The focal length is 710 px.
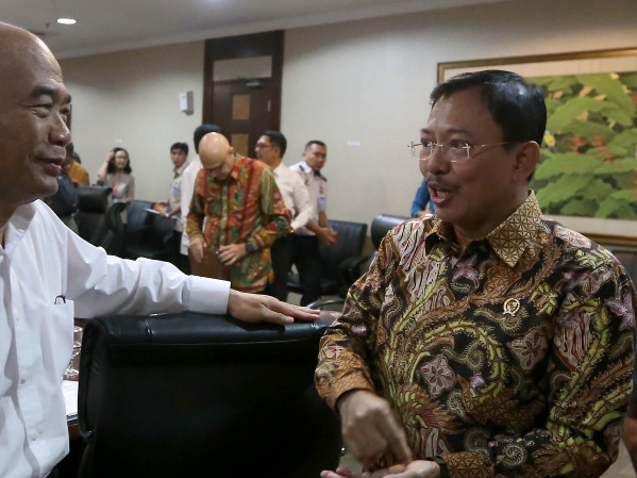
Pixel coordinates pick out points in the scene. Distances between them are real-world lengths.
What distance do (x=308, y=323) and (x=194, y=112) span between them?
7867 millimetres

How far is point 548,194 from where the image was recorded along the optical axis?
5.90 metres

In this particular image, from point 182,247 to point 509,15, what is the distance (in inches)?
139

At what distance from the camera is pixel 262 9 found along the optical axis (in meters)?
7.27

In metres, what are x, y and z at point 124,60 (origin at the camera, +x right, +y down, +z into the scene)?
(-2.71, -2.52, 9.79)

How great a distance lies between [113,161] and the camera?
9.51m

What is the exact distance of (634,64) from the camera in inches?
209

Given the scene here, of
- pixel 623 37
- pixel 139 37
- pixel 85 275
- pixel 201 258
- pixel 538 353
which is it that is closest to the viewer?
pixel 538 353

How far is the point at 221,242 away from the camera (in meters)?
4.10

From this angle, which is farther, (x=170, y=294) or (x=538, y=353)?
(x=170, y=294)

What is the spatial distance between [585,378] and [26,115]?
1.02 metres

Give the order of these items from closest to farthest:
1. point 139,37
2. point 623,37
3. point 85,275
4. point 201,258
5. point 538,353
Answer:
point 538,353
point 85,275
point 201,258
point 623,37
point 139,37

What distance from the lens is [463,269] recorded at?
4.12ft

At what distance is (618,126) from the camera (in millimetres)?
5452

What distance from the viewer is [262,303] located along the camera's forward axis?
155 cm

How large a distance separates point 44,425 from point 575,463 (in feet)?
2.90

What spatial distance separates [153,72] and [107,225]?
130 inches

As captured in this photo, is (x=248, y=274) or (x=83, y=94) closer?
(x=248, y=274)

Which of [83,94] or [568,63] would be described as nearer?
[568,63]

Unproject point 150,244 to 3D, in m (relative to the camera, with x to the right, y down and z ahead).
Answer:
(-1.61, 0.03, 6.85)

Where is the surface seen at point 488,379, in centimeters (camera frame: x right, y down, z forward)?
(27, 22, 115)

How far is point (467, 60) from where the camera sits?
635 centimetres

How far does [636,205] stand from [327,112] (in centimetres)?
335
